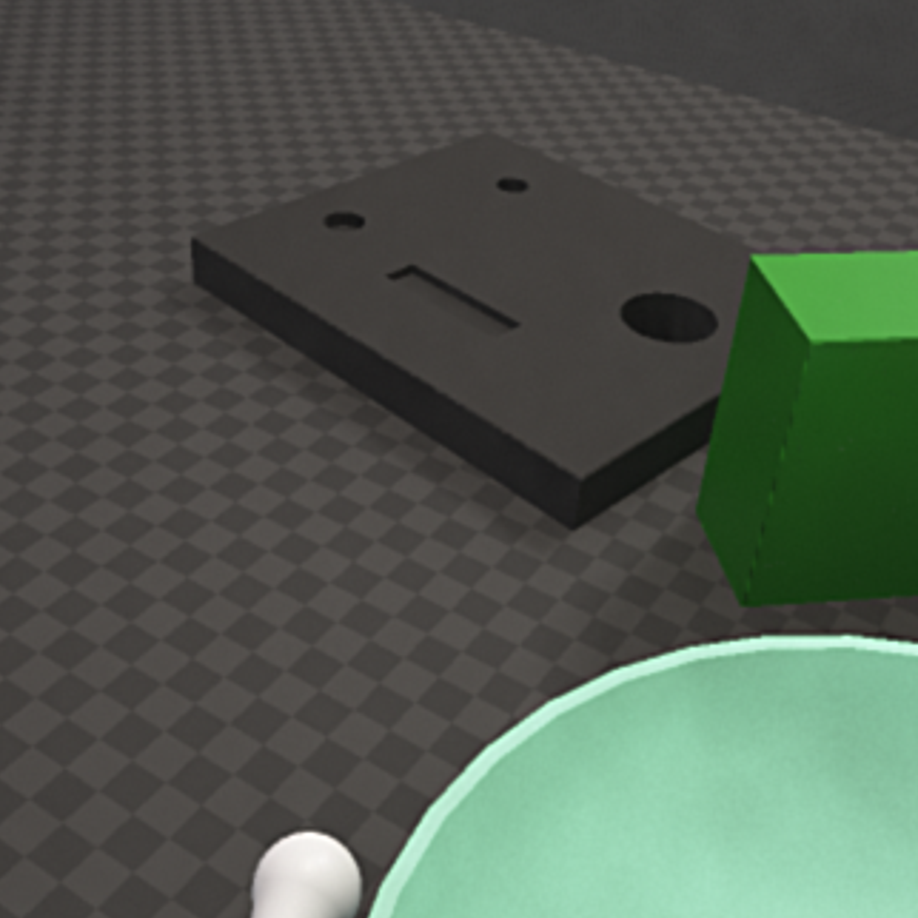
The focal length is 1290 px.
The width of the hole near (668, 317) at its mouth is 2.9 cm.
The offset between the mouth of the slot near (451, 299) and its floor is 0.3 cm.
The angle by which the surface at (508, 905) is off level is 44°.
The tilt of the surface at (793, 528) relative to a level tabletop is 90°.
